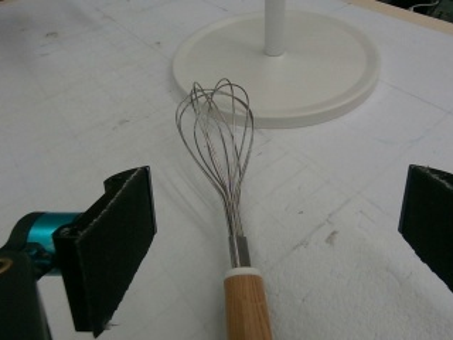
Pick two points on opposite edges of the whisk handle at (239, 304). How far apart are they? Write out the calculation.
True size ~ 1.9 cm
Opposite edges: (225, 305), (265, 303)
Size in the image = sqrt((265 - 225)**2 + (305 - 303)**2) = 40 px
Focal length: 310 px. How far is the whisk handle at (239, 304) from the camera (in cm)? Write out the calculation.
Depth = focal length * true size / size in the image = 310 * 1.9 / 40 = 14.7 cm
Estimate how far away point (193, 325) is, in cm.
15.3
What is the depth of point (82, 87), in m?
0.314
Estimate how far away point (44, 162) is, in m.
0.244
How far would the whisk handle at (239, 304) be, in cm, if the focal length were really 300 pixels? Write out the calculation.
Depth = focal length * true size / size in the image = 300 * 1.9 / 40 = 14.2 cm
